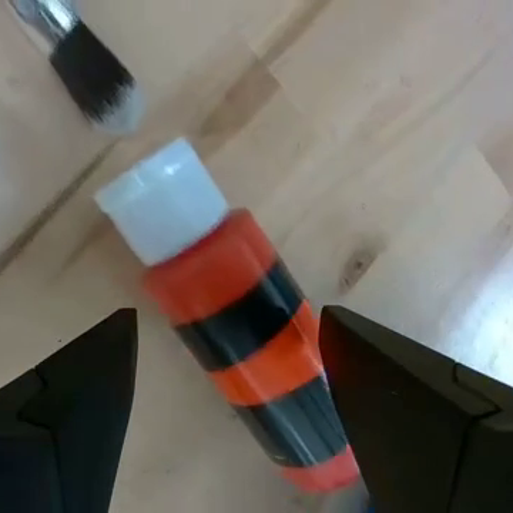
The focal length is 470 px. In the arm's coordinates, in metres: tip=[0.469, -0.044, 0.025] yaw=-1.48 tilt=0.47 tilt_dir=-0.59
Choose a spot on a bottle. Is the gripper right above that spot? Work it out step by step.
Bottle: pixel (221, 287)
Spot straight below the gripper: (241, 331)
Gap right in the image ≈ -0.005 m
Gap up in the image ≈ 0.011 m
Image right, in the arm's axes = (cos(yaw), sin(yaw)) = (cos(-1.48), sin(-1.48)) = (0.091, -0.996)
Image up, in the arm's axes = (-sin(yaw), cos(yaw)) = (0.996, 0.091)
Move = gap right × image right + gap up × image up = -0.005 × (0.091, -0.996) + 0.011 × (0.996, 0.091) = (0.011, 0.006) m
Goal = tip + move = (0.469, -0.044) + (0.011, 0.006) = (0.480, -0.038) m
Length of the move = √(0.011² + 0.006²) = 0.013 m
Lined up (within 0.02 m)? 0.013 < 0.02, so yes
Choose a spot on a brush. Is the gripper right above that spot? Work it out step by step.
Brush: pixel (99, 80)
Spot straight below the gripper: (241, 331)
Gap right in the image ≈ -0.031 m
Gap up in the image ≈ 0.060 m
Image right, in the arm's axes = (cos(yaw), sin(yaw)) = (cos(-1.48), sin(-1.48)) = (0.091, -0.996)
Image up, in the arm's axes = (-sin(yaw), cos(yaw)) = (0.996, 0.091)
Move = gap right × image right + gap up × image up = -0.031 × (0.091, -0.996) + 0.060 × (0.996, 0.091) = (0.057, 0.036) m
Goal = tip + move = (0.469, -0.044) + (0.057, 0.036) = (0.526, -0.008) m
Length of the move = √(0.057² + 0.036²) = 0.067 m
Lined up (within 0.02 m)? 0.067 ≥ 0.02, so no
